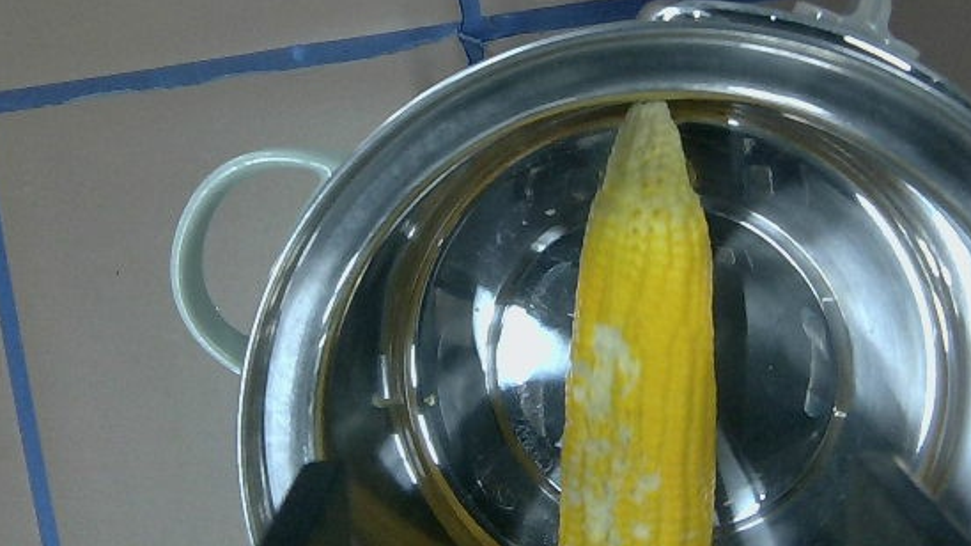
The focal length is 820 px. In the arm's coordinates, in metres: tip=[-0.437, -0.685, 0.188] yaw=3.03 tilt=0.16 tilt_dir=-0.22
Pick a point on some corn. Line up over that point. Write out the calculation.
Corn: at (638, 440)
Going straight down, the gripper lands at: (613, 355)
Offset right in the image ~ 0.008 m
Offset up in the image ~ -0.025 m
Image right, in the arm's axes = (cos(yaw), sin(yaw)) = (cos(3.03), sin(3.03)) = (-0.994, 0.111)
Image up, in the arm's axes = (-sin(yaw), cos(yaw)) = (-0.111, -0.994)
Move = offset right * image right + offset up * image up = 0.008 * (-0.994, 0.111) + (-0.025) * (-0.111, -0.994) = (-0.005, 0.026) m
Goal = tip + move = (-0.437, -0.685) + (-0.005, 0.026) = (-0.442, -0.659) m
Length of the move = sqrt((-0.005)**2 + 0.026**2) = 0.026 m
Lined up already (within 0.02 m)? 0.026 >= 0.02, so no
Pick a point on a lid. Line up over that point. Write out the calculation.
Lid: at (902, 266)
Going straight down, the gripper lands at: (613, 355)
Offset right in the image ~ 0.091 m
Offset up in the image ~ 0.019 m
Image right, in the arm's axes = (cos(yaw), sin(yaw)) = (cos(3.03), sin(3.03)) = (-0.994, 0.111)
Image up, in the arm's axes = (-sin(yaw), cos(yaw)) = (-0.111, -0.994)
Move = offset right * image right + offset up * image up = 0.091 * (-0.994, 0.111) + 0.019 * (-0.111, -0.994) = (-0.093, -0.009) m
Goal = tip + move = (-0.437, -0.685) + (-0.093, -0.009) = (-0.530, -0.694) m
Length of the move = sqrt((-0.093)**2 + (-0.009)**2) = 0.093 m
Lined up already (within 0.02 m)? 0.093 >= 0.02, so no
